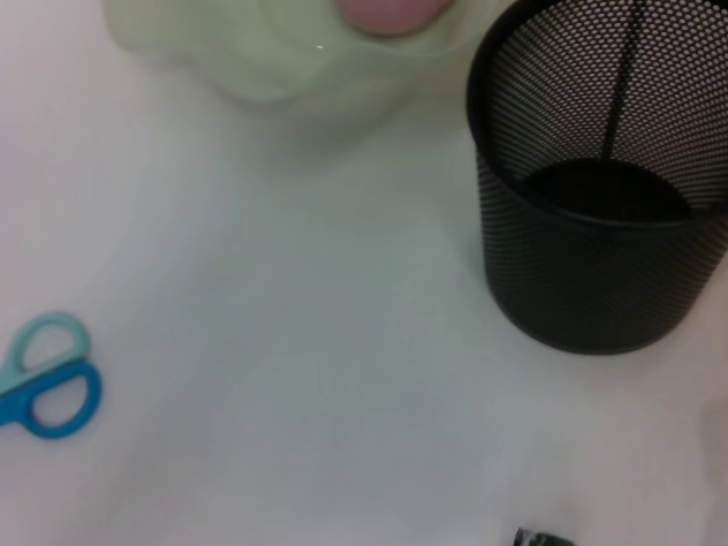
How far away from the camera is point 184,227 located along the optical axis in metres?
0.310

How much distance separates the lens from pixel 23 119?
356 mm

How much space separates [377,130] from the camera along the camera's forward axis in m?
0.312

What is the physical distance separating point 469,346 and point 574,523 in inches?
2.76

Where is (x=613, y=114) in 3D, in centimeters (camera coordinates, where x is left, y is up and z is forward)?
(-8.8, 5.6, 24.9)

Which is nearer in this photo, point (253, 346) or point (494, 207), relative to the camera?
point (494, 207)

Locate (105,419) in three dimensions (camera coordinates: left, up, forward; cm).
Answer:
(10.3, -5.8, 28.0)

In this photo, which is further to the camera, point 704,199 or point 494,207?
point 704,199

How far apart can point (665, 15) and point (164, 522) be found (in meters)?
0.238

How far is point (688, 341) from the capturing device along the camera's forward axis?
0.249 metres

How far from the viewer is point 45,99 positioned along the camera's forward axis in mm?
359

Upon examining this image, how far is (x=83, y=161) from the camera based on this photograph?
33.7 cm

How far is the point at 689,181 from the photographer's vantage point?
25.5cm

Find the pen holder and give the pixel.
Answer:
(606,218)

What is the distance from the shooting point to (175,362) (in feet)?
0.933

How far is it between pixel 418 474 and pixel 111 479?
0.118 metres

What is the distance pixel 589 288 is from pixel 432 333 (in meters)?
0.077

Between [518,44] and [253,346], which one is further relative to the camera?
[253,346]
